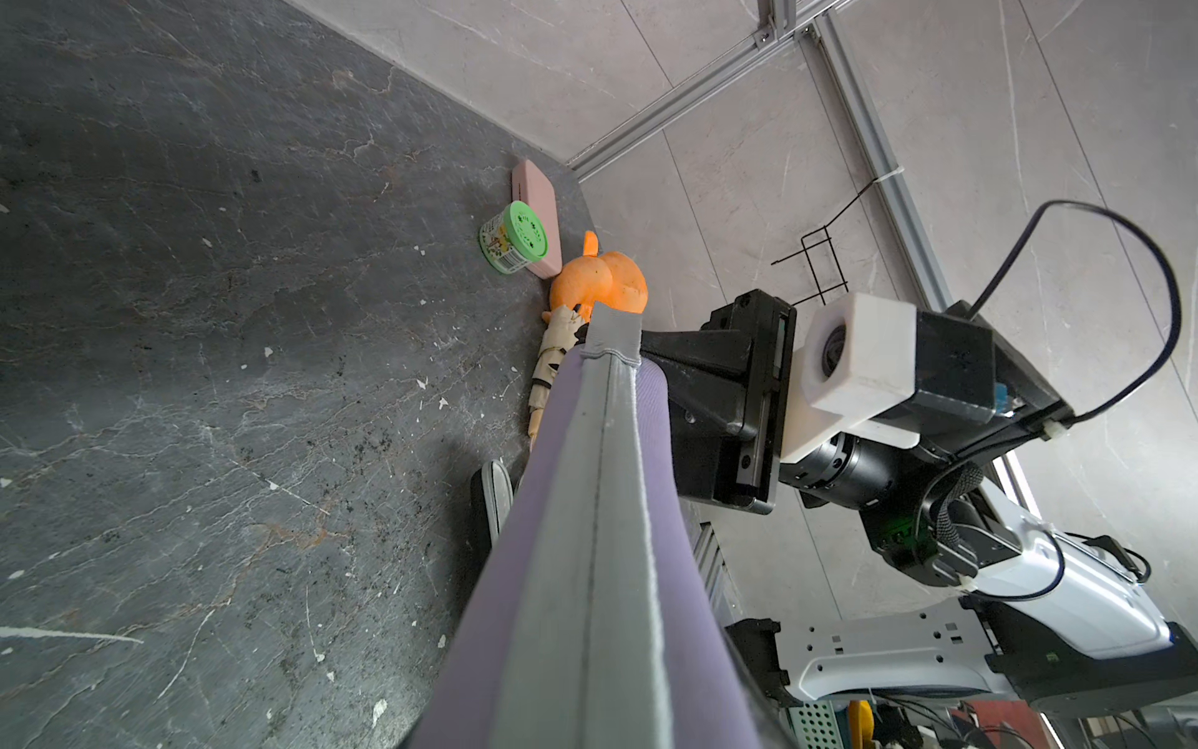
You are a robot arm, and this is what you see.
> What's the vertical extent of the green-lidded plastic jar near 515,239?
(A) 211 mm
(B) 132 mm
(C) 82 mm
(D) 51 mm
D
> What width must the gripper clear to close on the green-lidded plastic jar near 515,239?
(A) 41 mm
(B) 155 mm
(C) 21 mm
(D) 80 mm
D
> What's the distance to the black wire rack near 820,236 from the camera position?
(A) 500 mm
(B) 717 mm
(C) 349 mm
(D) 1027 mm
B
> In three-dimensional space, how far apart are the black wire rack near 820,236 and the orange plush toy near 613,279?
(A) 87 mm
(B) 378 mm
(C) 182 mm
B
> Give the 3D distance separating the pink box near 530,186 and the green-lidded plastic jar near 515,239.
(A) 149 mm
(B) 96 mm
A
